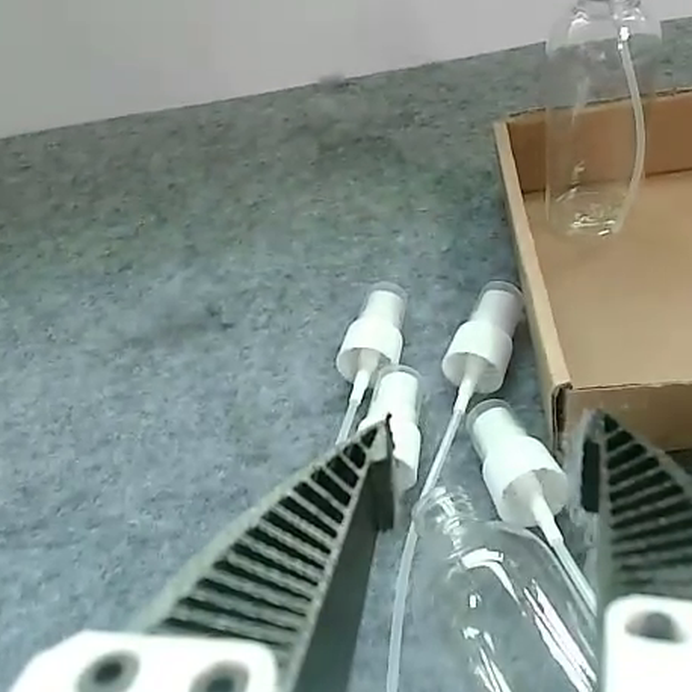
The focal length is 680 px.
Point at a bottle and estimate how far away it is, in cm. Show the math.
Position in the image: (605, 44)
Edge pixels: (546, 100), (644, 106)
Apparent size = √((644 − 546)² + (106 − 100)²) = 98 px
True size ≈ 3.7 cm
Distance = focal length × true size / apparent size = 680 × 3.7 / 98 = 25.7 cm
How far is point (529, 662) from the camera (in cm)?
18.9
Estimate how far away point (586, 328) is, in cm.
26.3
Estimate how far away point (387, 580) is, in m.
0.210
